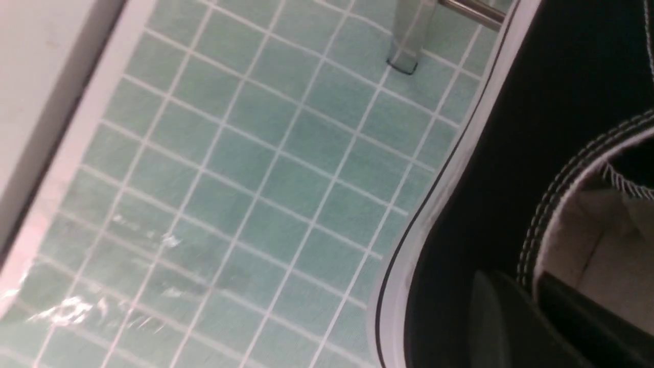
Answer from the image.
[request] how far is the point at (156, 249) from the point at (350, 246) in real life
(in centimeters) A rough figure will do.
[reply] Straight line: 15 cm.
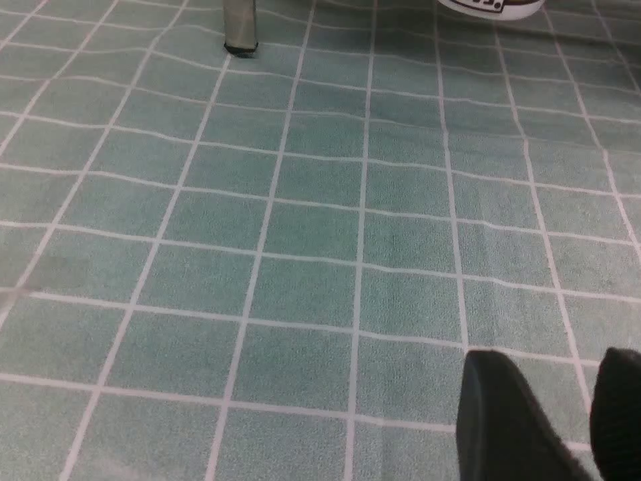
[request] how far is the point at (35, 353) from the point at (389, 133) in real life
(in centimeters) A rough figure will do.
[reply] Straight line: 23 cm.
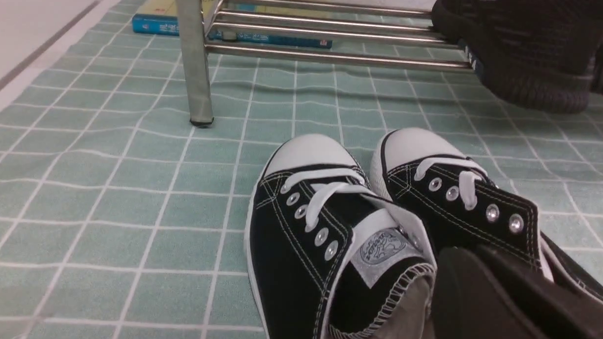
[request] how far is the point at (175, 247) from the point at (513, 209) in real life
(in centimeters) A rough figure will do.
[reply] Straight line: 21 cm.
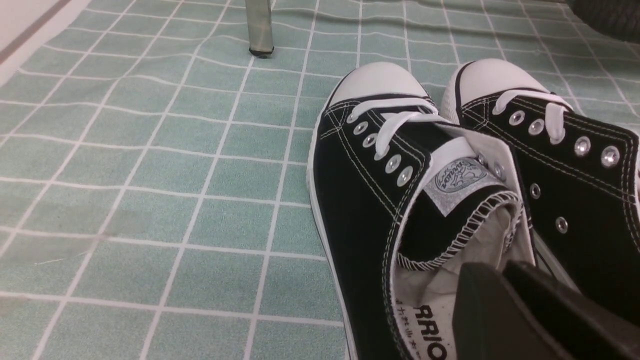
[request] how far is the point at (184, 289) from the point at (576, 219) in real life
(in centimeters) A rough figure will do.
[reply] Straight line: 20 cm.
